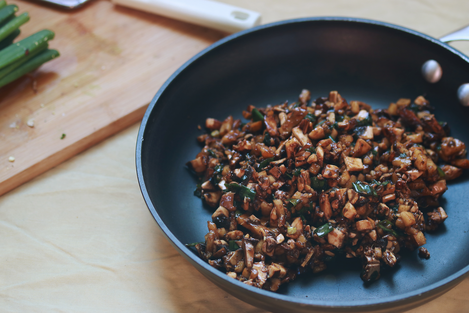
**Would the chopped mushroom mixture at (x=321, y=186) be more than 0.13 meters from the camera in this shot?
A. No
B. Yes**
B

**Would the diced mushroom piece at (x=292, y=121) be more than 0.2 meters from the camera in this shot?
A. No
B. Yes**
B

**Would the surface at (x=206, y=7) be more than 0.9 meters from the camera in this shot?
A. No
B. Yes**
A

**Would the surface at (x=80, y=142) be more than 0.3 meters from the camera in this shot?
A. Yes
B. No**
A

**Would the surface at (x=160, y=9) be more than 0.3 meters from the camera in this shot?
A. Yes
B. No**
A

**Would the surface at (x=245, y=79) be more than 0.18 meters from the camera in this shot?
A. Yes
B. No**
A

